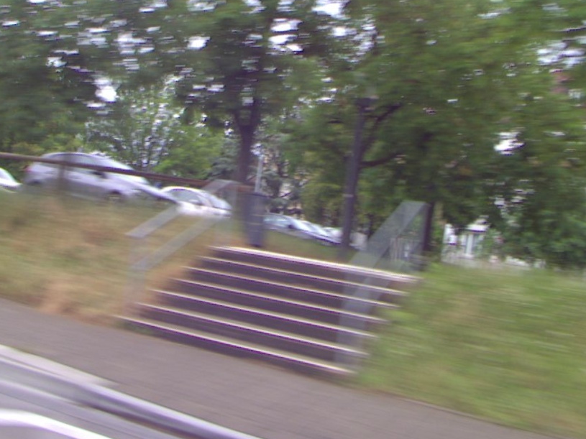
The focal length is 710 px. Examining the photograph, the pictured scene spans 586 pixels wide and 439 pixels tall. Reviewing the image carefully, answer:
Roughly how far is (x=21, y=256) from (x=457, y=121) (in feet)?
46.6

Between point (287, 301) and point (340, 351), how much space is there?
1.21 meters

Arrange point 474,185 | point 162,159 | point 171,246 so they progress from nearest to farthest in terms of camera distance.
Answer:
point 171,246, point 474,185, point 162,159

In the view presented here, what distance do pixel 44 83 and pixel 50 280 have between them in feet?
10.7

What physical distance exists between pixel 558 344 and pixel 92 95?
23.3ft

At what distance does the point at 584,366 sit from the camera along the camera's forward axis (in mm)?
7279

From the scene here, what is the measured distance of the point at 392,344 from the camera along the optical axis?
7.54m

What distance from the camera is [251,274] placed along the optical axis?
30.3 ft

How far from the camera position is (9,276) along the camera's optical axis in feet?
29.3

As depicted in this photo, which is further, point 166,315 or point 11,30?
point 11,30

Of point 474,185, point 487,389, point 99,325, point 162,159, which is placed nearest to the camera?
point 487,389

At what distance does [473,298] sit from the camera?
28.4ft

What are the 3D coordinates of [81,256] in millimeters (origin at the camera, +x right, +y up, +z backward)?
(-2958, -490, -9605)

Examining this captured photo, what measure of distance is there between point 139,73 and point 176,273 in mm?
3556

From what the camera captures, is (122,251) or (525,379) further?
(122,251)

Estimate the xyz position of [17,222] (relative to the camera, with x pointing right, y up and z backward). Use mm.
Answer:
(-4409, -44, -10868)

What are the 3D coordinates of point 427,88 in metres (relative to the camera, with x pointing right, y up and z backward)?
(3.11, 3.02, -17.53)

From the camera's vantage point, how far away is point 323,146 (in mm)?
23565

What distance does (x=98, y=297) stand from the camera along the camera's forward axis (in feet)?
27.6

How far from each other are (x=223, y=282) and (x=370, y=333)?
87.4 inches

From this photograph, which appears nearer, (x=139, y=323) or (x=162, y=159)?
(x=139, y=323)

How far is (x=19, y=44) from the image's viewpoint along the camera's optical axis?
9.61 metres

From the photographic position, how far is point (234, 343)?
7.40m
